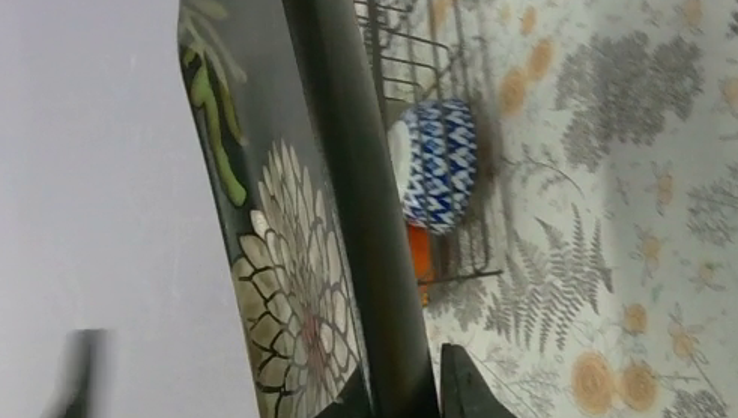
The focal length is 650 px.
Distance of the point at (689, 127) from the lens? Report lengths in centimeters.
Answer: Depth: 34.4 cm.
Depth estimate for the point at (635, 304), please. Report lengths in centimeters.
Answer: The depth is 36.8 cm.
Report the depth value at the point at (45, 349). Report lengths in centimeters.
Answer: Its depth is about 79.6 cm.
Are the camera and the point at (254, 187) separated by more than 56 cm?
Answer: no
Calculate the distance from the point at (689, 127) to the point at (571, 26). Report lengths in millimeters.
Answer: About 139 mm apart.
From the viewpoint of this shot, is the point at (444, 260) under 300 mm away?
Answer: no
